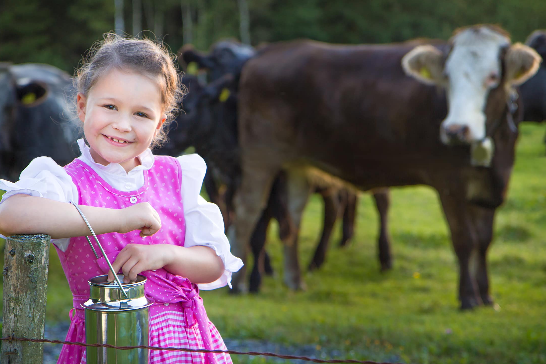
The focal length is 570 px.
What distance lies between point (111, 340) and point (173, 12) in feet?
82.3

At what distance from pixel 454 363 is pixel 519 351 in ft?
1.45

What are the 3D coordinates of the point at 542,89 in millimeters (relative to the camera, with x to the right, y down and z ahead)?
(2565, -884, 5436)

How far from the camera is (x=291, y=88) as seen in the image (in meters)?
4.90

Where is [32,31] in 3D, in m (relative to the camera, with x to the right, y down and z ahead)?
(-9.43, -5.89, 21.91)

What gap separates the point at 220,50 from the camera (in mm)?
5871

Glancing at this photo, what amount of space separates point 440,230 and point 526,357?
442cm

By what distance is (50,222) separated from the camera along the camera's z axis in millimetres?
1277

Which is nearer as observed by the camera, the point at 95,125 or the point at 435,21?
the point at 95,125

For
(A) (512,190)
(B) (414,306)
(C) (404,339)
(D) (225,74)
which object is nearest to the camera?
(C) (404,339)

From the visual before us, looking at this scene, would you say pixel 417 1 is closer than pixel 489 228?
No

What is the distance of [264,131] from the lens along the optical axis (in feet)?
16.5

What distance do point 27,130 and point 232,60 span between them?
2.13m

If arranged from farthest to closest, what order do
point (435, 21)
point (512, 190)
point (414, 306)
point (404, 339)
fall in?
point (435, 21) > point (512, 190) > point (414, 306) > point (404, 339)

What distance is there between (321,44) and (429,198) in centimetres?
556

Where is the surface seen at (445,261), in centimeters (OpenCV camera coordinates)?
(193, 89, 637)

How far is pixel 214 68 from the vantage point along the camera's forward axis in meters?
5.82

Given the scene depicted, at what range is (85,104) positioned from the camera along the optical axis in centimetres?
153

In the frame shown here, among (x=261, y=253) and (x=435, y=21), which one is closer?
(x=261, y=253)

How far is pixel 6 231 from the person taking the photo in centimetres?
128

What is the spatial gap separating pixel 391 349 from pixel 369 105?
6.53 ft

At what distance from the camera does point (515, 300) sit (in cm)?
486

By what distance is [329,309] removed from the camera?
14.8 ft
